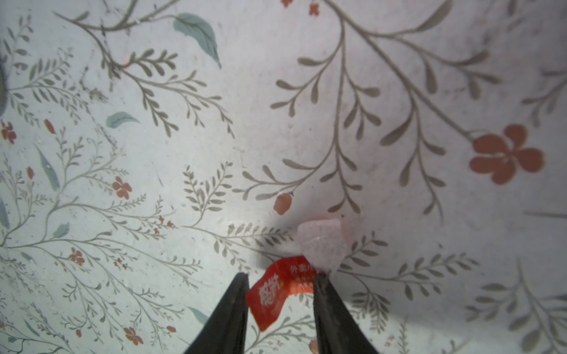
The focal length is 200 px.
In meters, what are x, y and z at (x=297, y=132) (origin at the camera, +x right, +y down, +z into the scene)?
(0.007, -0.016, 0.085)

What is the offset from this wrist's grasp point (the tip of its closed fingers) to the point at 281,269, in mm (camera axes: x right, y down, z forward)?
(0, -5, 6)

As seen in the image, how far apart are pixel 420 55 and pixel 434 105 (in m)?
0.017

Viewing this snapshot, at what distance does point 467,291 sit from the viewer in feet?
0.265

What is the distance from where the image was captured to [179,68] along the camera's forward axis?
9.3 cm

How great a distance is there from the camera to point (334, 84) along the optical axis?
76 mm

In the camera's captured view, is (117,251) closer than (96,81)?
No

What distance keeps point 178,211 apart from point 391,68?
12.2cm

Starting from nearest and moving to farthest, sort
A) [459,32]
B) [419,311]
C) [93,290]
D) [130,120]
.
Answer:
[459,32] → [419,311] → [130,120] → [93,290]

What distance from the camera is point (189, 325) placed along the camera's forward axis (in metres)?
0.138

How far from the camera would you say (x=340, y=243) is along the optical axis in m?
0.087

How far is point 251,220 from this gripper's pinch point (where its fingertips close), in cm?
3.3

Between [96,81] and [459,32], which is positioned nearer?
[459,32]

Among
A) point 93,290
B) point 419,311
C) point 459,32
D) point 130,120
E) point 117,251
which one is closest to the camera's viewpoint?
point 459,32

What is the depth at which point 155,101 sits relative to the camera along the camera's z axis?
0.331ft

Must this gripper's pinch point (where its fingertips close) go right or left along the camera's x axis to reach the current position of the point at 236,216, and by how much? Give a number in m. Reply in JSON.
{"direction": "left", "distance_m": 0.024}

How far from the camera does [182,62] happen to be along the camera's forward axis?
0.092 metres

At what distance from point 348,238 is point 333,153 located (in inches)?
1.45

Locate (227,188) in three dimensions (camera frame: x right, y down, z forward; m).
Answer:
(-0.027, 0.007, 0.101)

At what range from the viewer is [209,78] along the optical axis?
0.090 m

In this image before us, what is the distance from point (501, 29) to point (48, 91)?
0.719 ft

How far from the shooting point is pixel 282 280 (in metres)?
0.100

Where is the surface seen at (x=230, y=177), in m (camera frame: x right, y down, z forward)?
(-0.025, 0.002, 0.099)

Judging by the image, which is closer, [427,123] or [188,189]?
[427,123]

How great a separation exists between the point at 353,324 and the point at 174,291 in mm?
122

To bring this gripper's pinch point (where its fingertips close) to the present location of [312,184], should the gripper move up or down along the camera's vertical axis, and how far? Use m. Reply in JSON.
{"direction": "up", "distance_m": 0.046}
